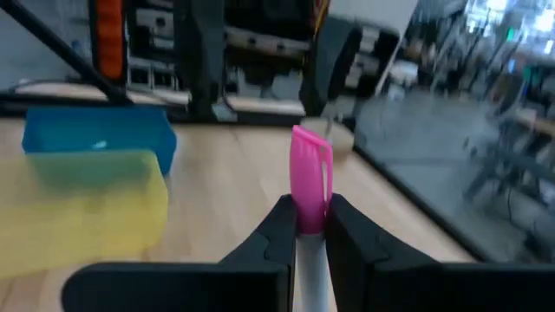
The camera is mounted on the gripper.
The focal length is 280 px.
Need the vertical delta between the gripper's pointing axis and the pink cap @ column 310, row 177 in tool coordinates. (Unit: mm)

18 mm up

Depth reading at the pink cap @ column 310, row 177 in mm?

91 mm

